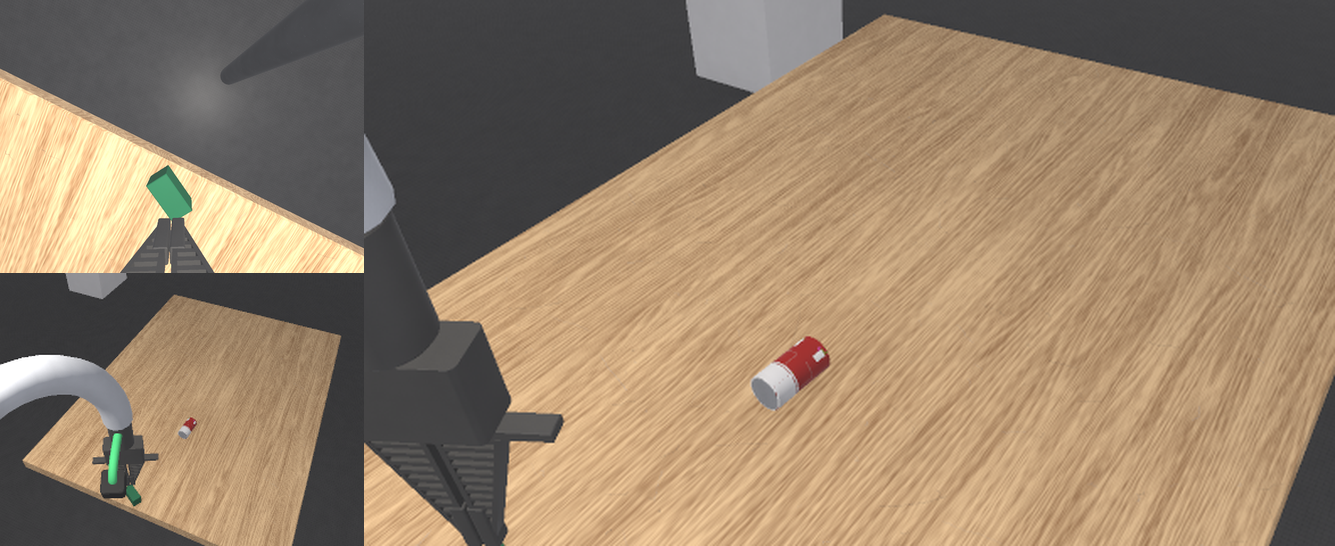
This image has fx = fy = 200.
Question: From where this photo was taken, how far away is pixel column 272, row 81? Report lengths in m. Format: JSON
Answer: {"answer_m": 1.032}

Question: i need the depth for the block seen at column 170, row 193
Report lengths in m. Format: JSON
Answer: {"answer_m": 0.158}

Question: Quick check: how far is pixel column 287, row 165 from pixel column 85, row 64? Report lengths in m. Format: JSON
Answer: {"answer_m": 1.197}

